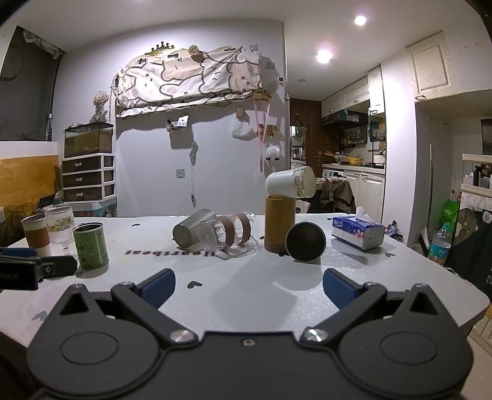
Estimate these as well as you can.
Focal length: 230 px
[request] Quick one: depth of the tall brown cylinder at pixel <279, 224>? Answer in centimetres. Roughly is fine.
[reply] Somewhere near 49 centimetres.
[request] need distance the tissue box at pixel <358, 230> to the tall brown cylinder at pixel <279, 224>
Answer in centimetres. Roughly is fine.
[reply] approx 19 centimetres
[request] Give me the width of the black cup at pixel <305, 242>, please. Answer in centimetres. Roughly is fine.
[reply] 8 centimetres, roughly.
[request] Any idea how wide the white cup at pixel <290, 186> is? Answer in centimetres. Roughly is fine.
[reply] My estimate is 6 centimetres.
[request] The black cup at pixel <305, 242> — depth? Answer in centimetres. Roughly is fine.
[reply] The depth is 45 centimetres.
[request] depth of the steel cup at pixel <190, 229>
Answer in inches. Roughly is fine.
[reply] Its depth is about 20 inches.
